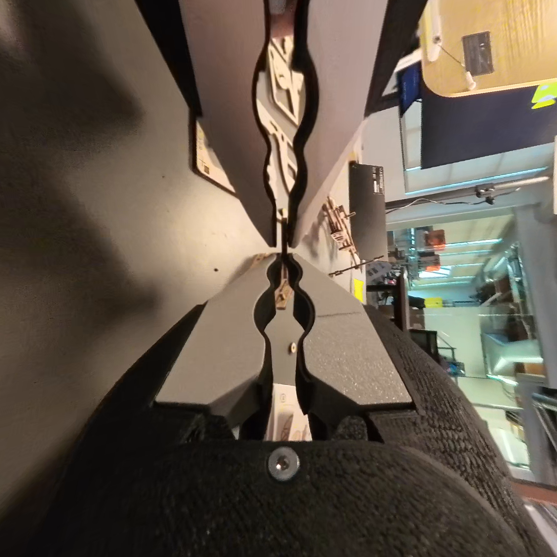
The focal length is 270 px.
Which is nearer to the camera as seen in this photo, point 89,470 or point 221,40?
point 89,470

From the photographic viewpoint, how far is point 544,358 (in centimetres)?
370.6

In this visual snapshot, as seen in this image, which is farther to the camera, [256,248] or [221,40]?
[256,248]

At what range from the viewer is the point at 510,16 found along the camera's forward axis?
0.412 metres

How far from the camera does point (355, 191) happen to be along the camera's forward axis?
646 mm

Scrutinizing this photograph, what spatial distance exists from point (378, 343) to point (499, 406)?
6478 millimetres

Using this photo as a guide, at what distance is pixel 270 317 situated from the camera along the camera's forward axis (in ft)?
0.361

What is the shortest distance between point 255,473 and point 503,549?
40mm

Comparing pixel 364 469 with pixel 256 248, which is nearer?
pixel 364 469

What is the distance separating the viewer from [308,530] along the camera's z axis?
0.138ft

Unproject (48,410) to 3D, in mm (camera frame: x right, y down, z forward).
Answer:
(-72, 42, 86)

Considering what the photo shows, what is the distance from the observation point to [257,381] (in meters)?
0.070

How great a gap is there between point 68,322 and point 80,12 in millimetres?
116

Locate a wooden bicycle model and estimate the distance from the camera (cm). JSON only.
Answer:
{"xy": [339, 232], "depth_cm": 30.1}

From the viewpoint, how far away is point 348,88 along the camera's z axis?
93 mm

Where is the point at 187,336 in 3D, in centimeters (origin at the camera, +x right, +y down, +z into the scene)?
(-2.8, 1.8, 8.5)

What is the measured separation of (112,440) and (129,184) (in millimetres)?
99

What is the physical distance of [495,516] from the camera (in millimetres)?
45
